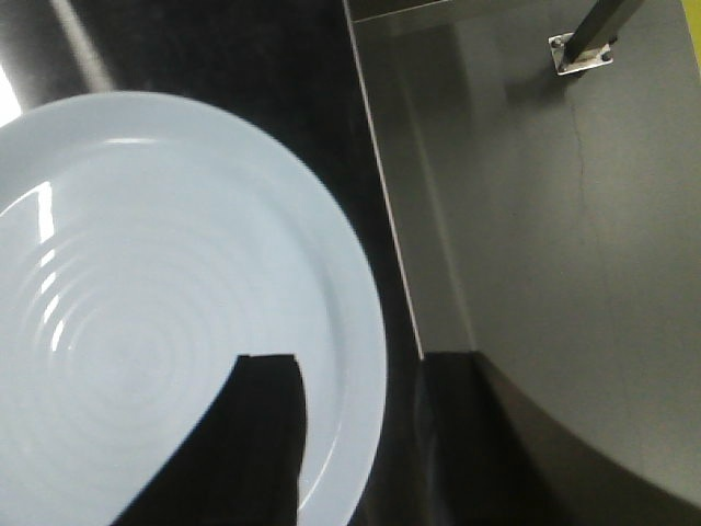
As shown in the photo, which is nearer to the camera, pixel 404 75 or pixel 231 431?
pixel 231 431

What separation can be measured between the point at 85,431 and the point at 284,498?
0.492 ft

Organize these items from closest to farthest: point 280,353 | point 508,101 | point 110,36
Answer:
point 280,353 < point 110,36 < point 508,101

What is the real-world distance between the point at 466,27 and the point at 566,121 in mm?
266

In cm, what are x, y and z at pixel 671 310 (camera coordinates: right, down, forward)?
(55.2, 11.3, 95.1)

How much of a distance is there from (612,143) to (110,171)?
99.1 cm

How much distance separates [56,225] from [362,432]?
0.14 meters

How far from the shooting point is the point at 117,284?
0.20m

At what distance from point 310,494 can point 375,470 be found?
0.078 ft

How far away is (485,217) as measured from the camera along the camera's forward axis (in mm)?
1007

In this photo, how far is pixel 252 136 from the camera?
0.611 ft

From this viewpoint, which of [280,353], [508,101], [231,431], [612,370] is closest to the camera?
[231,431]

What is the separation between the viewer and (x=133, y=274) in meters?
0.20

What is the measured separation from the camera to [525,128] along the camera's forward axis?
3.358ft

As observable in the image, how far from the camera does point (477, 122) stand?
3.397 ft

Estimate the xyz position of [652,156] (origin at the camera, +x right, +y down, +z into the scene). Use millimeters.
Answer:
(540, -160, 991)

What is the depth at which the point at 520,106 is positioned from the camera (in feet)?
3.38

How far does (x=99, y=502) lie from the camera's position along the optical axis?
19.1 cm

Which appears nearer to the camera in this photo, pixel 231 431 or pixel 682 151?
pixel 231 431

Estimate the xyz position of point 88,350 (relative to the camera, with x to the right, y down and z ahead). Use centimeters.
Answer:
(-9.5, 3.8, 19.9)

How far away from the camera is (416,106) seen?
41.48 inches

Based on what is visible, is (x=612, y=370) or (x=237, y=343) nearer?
(x=237, y=343)

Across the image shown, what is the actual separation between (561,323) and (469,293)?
16.5 cm
